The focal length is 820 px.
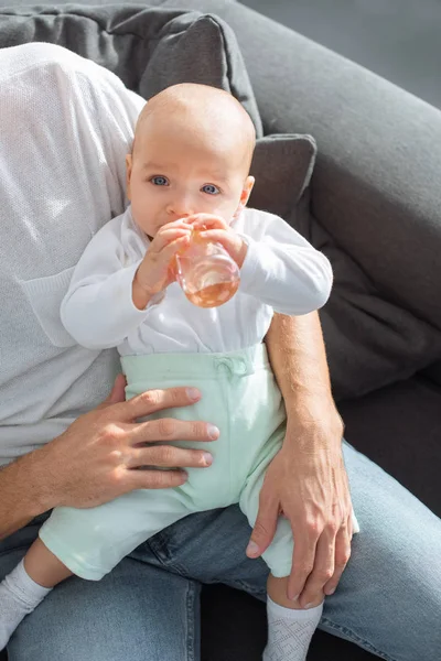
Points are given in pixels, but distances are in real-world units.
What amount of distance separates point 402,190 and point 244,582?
29.3 inches

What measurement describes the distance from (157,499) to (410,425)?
0.65 meters

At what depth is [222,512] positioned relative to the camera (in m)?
1.31

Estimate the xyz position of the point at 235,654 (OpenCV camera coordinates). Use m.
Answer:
(0.02, 0.53, 1.34)

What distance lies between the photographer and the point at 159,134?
1121mm

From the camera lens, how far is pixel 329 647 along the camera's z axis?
4.43 feet

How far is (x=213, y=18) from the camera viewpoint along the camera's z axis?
1430 mm

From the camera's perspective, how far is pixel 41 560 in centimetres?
119

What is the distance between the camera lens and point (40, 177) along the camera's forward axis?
48.4 inches

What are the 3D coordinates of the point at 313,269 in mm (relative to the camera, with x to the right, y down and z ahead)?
(128, -84, 1130)

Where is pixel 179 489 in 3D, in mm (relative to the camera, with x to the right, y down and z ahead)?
(-61, 233, 1204)

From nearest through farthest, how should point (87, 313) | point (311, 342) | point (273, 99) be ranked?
point (87, 313) < point (311, 342) < point (273, 99)

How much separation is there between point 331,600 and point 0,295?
0.68 m

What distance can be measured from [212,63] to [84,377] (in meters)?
0.59

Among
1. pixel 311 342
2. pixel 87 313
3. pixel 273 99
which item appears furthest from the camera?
pixel 273 99

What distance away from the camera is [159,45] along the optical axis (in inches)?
58.4

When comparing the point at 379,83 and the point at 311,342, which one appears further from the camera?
the point at 379,83

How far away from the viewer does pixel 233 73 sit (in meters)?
1.44

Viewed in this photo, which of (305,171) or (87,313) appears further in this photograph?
(305,171)

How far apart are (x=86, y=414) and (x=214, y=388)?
21 centimetres

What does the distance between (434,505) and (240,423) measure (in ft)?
1.81

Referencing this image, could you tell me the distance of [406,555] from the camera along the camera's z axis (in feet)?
3.94

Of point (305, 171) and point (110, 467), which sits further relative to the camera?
point (305, 171)
